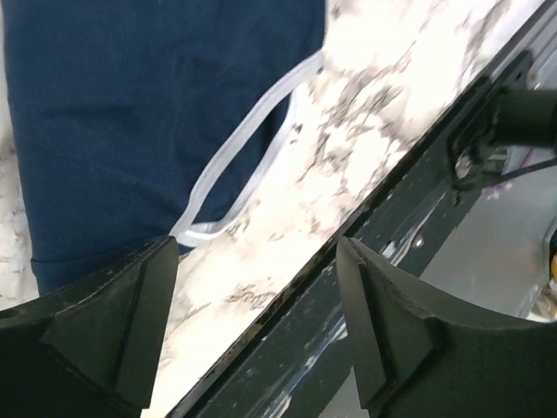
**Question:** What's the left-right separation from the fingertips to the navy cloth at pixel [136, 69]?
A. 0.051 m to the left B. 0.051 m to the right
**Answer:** A. 0.051 m to the left

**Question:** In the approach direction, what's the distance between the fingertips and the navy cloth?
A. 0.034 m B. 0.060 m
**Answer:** B. 0.060 m

